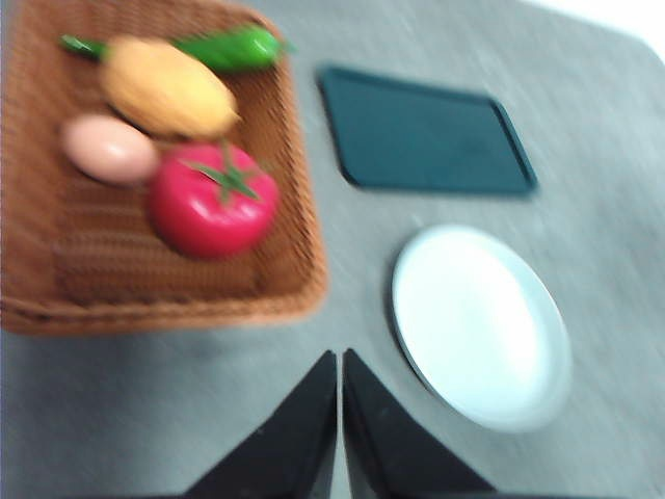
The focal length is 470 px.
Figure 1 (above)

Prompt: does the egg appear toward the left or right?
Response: left

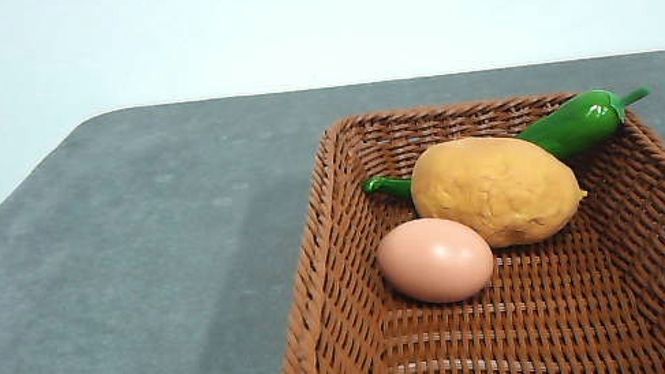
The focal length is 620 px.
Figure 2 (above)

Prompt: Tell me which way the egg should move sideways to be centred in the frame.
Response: left

